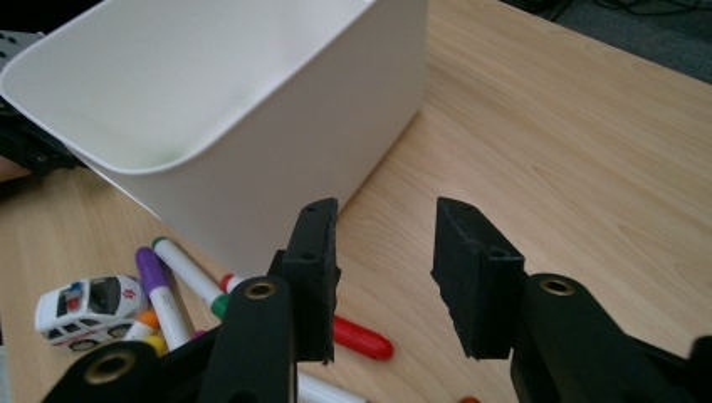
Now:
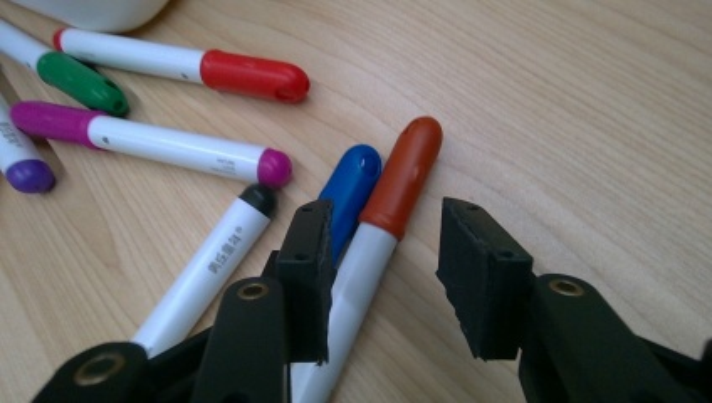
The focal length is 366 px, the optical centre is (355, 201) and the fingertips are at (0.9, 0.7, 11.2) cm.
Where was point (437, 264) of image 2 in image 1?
out of view
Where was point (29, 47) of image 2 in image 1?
[209, 289]
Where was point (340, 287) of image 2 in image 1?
out of view
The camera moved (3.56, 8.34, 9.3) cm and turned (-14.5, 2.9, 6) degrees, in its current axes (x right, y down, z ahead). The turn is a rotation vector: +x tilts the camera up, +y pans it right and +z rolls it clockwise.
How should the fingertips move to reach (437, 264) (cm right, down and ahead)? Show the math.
In image 1: out of view, so can't triangulate
Depth: about 13.0 cm
Right of the camera = (x - centre x) * depth / focal length = (437 - 355) * 13.0 / 366 = 2.9 cm
Down from the camera = (y - centre y) * depth / focal length = (264 - 201) * 13.0 / 366 = 2.2 cm
Offset = (right, down, depth) - fingertips = (2.9, 2.2, 13.0) - (0.9, 0.7, 11.2) = (2.0, 1.5, 1.8) cm
If I closed now, would that point be between the fingertips? no
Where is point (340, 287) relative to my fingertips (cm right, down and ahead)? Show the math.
In image 1: out of view, so can't triangulate
Depth: about 12.0 cm
Right of the camera = (x - centre x) * depth / focal length = (340 - 355) * 12.0 / 366 = -0.5 cm
Down from the camera = (y - centre y) * depth / focal length = (287 - 201) * 12.0 / 366 = 2.8 cm
Offset = (right, down, depth) - fingertips = (-0.5, 2.8, 12.0) - (0.9, 0.7, 11.2) = (-1.4, 2.1, 0.8) cm
If I closed now, would that point be between the fingertips? no
